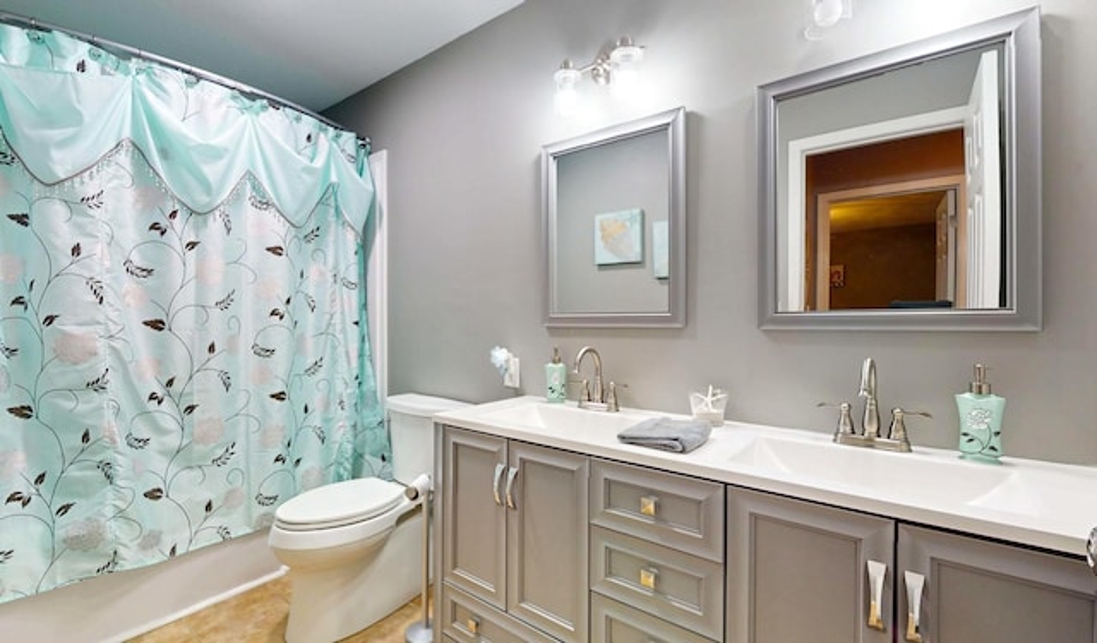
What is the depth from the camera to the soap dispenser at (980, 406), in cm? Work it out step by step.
Edge pixels: (980, 362), (980, 461)
True size across the line of sight ~ 21.9 cm
Apparent size = 461 - 362 = 99 px
Focal length ~ 460 px
Depth = focal length * true size / apparent size = 460 * 21.9 / 99 = 101.8 cm
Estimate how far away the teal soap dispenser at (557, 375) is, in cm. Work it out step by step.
Edge pixels: (555, 347), (557, 403)
True size across the line of sight ~ 21.4 cm
Apparent size = sqrt((557 - 555)**2 + (403 - 347)**2) = 56 px
Depth = focal length * true size / apparent size = 460 * 21.4 / 56 = 175.8 cm
